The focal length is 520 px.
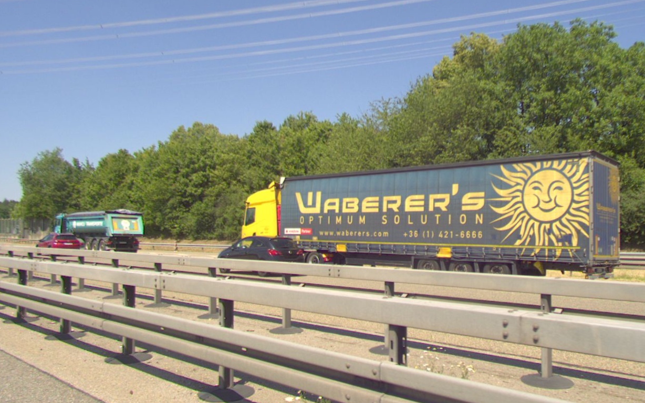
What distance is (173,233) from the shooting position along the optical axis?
2524 inches

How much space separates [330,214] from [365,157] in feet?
89.7

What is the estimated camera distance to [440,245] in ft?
56.9

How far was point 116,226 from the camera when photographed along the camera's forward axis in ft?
123

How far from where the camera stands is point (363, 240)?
65.2 ft

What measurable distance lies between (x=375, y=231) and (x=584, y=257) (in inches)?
303

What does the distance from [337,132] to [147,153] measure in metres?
33.6

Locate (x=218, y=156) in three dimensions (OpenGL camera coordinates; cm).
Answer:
(-1208, 514, -6353)

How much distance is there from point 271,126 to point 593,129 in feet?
130

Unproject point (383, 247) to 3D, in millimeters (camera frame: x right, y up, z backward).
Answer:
(2287, -1638, -19220)

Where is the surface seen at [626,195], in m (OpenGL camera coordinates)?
(8.12, 0.16, -13.28)

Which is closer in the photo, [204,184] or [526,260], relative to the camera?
[526,260]

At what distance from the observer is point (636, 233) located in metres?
13.0

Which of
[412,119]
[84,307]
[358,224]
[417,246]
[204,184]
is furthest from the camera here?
[204,184]

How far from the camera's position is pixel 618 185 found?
13.5 meters

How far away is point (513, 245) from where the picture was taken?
15482mm

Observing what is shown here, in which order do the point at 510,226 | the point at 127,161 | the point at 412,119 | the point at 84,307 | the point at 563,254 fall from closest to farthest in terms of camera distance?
the point at 84,307
the point at 563,254
the point at 510,226
the point at 412,119
the point at 127,161

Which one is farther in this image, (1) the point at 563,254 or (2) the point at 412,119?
(2) the point at 412,119

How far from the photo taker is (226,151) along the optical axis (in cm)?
7037

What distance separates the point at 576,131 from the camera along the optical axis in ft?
138

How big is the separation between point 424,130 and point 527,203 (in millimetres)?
26411

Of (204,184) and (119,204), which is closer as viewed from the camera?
(204,184)

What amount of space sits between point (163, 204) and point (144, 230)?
27.0 meters
